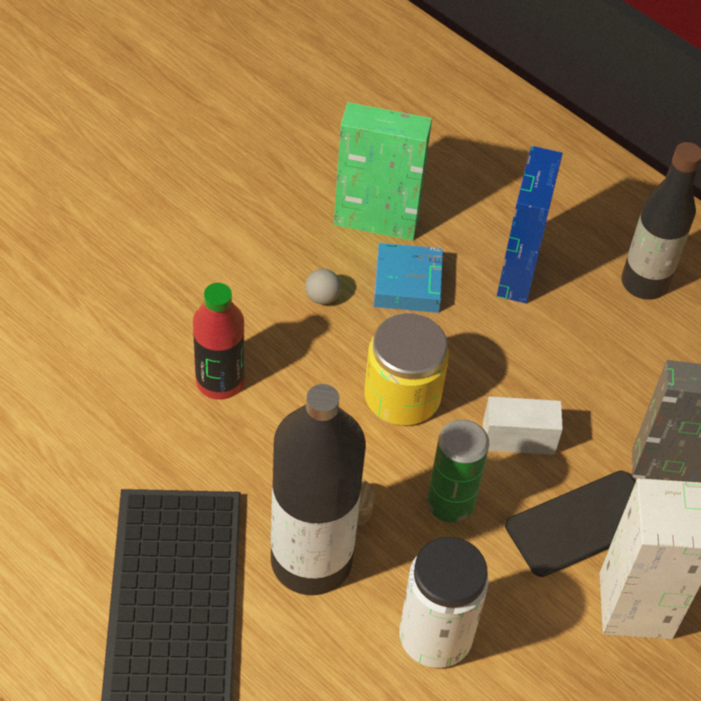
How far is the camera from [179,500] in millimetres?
1673

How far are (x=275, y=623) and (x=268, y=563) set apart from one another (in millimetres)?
70

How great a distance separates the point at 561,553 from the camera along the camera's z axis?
1667 mm

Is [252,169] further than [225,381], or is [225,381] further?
[252,169]

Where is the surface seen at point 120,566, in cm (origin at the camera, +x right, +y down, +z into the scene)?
(-24.2, 22.7, 162.3)

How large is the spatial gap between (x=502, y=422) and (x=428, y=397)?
8.7cm

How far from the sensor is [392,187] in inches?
72.75

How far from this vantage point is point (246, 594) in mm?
1628

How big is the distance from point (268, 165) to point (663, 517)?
29.80 inches

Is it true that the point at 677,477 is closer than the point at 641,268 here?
Yes

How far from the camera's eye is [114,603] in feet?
5.242

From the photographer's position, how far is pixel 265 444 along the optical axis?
1.736 metres

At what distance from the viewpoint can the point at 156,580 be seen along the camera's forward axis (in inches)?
63.62

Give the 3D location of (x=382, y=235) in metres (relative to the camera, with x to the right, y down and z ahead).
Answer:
(0.040, -0.143, 1.922)

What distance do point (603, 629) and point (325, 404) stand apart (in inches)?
17.18

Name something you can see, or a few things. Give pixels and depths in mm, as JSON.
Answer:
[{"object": "ball", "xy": [322, 286], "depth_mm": 1822}]

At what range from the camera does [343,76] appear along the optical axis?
2.079 meters

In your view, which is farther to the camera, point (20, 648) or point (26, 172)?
point (26, 172)
